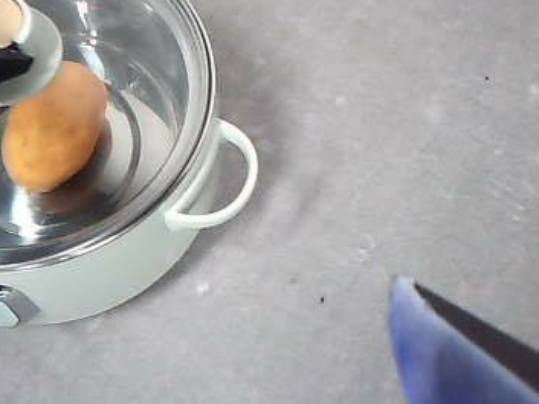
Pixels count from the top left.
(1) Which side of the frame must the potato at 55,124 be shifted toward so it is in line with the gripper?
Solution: right
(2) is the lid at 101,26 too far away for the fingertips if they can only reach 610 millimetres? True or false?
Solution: false
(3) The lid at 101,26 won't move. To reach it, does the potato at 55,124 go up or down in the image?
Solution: up
